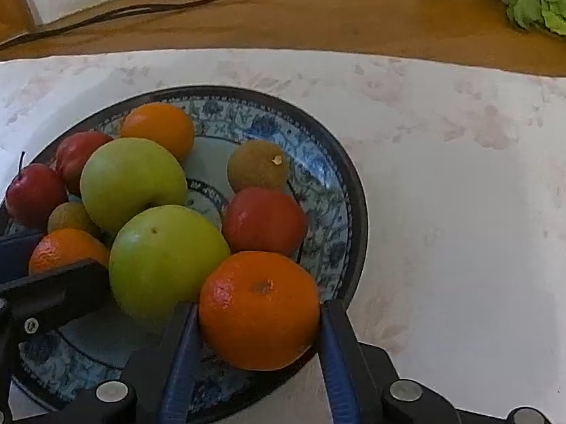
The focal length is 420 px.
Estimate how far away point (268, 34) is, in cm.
30.3
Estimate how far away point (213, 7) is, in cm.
35.0
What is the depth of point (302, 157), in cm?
19.3
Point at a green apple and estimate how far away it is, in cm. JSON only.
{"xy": [168, 260], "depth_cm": 12.7}
